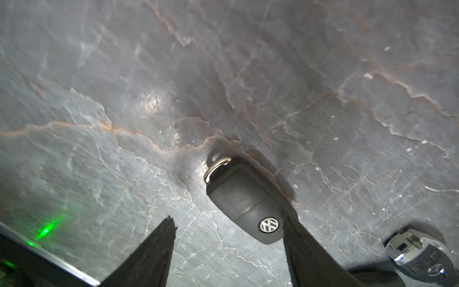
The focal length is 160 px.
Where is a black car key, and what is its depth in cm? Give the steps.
Pixel: (244, 199)
Edge pixels: (230, 219), (268, 179)
Size in the image = √((268 − 230)² + (219 − 179)²) = 55 px
Real size ≈ 3.4 cm
Depth = focal length × real size / size in the image = 160 × 3.4 / 55 = 9.9 cm
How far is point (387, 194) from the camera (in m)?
0.119
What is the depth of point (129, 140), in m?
0.101
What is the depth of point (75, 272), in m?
0.140
